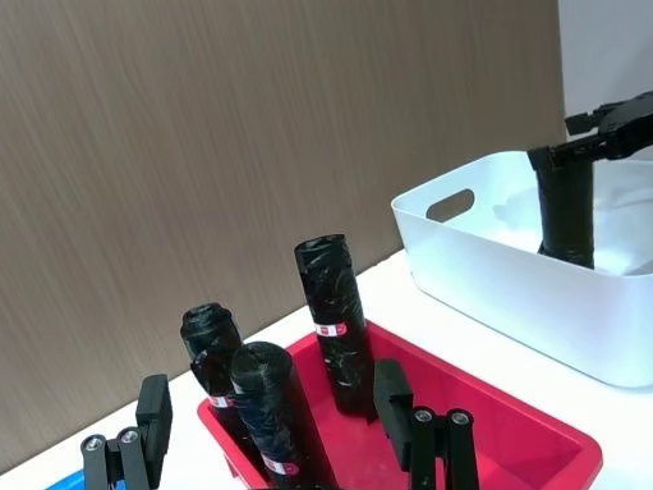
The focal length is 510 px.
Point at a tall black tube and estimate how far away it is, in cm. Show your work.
Location: (272, 404)
Edge pixels: (250, 429), (309, 408)
Span in pixels = √((309 − 250)² + (429 − 408)²) = 63 px
Physical span ≈ 4.0 cm
Depth = focal length × physical span ÷ span in pixels = 510 × 4.0 ÷ 63 = 32.4 cm
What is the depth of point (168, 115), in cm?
54.7
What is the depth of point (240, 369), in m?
0.312
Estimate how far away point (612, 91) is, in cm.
75.3
